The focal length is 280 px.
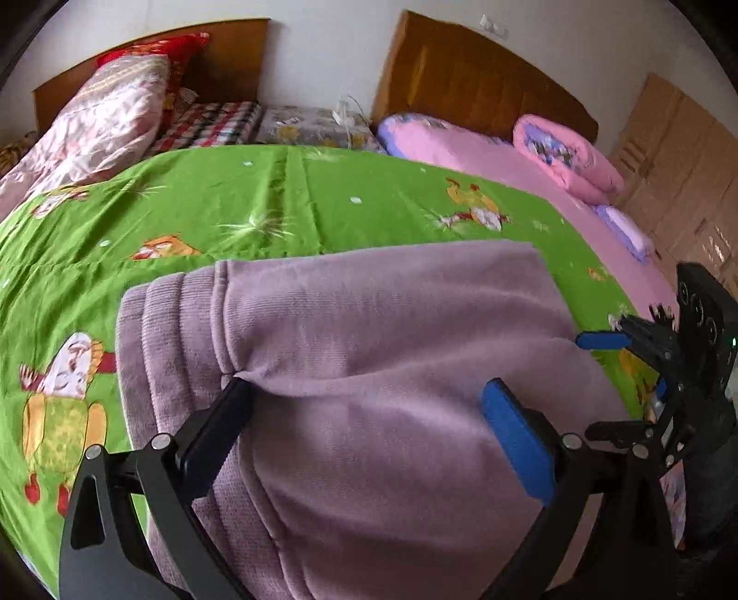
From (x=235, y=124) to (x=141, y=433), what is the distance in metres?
1.136

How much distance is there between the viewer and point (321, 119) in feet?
3.520

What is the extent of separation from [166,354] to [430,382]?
0.108 m

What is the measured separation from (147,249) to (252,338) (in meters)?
0.188

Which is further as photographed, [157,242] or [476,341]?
[157,242]

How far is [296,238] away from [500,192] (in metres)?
0.425

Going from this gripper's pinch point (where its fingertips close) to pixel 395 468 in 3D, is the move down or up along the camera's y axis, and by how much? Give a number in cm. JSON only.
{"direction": "down", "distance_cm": 2.3}

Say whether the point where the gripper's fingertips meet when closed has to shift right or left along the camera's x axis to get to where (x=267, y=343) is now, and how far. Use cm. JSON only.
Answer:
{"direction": "left", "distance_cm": 3.9}

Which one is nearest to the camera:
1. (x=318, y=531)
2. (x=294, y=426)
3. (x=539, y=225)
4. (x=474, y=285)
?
(x=318, y=531)

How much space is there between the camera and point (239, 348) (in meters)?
0.103

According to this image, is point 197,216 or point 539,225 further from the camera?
point 539,225

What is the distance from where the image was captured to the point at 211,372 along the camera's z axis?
10.0 cm

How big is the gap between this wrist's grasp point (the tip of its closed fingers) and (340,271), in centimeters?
5.1

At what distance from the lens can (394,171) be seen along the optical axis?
1.308 feet

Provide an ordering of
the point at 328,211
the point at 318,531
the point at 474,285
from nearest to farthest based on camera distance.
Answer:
the point at 318,531 → the point at 474,285 → the point at 328,211

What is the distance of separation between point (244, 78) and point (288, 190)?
49.12 inches

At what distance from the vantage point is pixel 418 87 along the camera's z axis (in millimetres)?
1076

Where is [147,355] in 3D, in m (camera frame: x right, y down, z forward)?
(-0.089, 0.022, 0.090)

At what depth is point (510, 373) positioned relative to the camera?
126 mm

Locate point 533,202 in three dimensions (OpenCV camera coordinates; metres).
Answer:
(0.362, -0.216, 0.515)

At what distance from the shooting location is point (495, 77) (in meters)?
1.056

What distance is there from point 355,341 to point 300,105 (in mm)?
1510

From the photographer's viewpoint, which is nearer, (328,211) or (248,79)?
(328,211)

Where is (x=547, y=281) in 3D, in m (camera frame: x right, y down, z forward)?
(0.164, -0.019, 0.222)

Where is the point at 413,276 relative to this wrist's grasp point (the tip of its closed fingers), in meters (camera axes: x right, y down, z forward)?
(0.023, -0.048, 0.010)

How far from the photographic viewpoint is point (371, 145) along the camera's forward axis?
1.059m

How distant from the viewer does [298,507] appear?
74 mm
